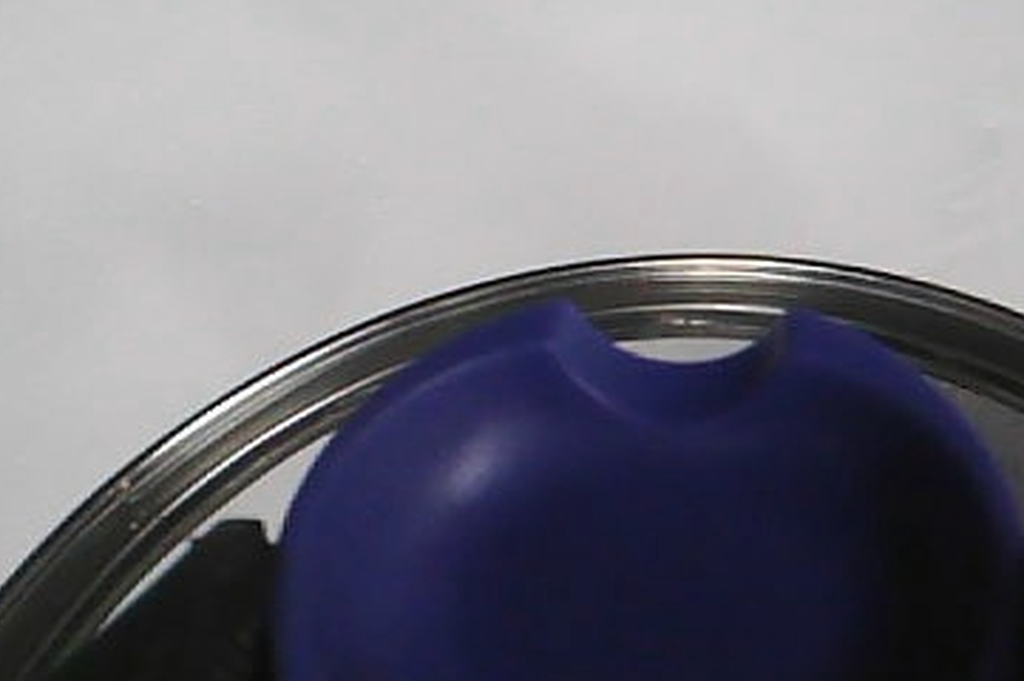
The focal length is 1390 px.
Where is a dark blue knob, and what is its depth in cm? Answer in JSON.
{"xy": [656, 628], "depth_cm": 11.6}
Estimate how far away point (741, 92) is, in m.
0.429
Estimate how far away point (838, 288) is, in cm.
20.6
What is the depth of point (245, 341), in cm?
39.5
